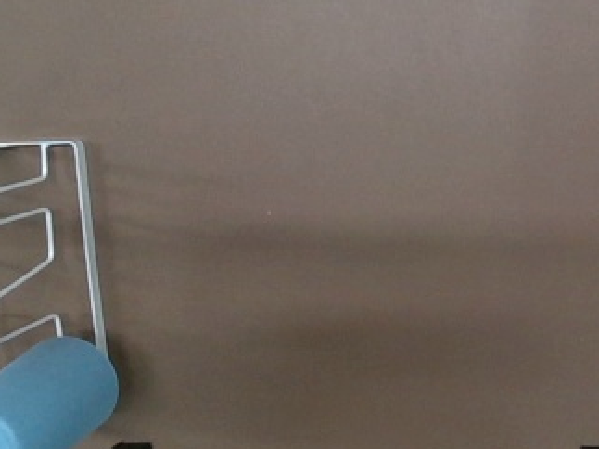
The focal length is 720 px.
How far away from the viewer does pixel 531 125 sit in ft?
1.77

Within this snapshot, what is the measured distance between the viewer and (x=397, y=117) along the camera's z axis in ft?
1.82

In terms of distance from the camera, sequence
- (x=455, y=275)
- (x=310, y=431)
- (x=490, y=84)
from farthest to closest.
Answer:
(x=310, y=431)
(x=455, y=275)
(x=490, y=84)

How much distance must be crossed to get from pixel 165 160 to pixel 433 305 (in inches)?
9.57

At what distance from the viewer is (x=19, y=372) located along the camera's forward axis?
54.0cm

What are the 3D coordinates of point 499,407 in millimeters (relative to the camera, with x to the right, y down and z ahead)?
(167, 153, 590)

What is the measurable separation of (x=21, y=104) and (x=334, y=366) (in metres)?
0.33

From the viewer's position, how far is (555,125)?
0.54 meters

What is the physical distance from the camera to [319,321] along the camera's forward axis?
0.60 meters

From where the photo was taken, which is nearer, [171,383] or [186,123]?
[186,123]

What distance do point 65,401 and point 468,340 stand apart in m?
0.30

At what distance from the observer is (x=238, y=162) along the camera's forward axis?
1.913 feet

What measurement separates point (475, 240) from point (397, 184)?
0.08 m

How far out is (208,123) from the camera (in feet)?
1.90

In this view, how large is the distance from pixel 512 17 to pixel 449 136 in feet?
0.34

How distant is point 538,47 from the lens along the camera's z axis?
0.53 metres

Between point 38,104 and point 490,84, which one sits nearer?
point 490,84

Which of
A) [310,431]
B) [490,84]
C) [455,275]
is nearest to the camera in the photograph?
[490,84]

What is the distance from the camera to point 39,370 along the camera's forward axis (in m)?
0.55

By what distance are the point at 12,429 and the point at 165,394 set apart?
16.4cm

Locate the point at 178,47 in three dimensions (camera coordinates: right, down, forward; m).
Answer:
(-0.092, -0.138, 0.572)

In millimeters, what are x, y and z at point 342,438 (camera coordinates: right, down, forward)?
(38, 180, 617)
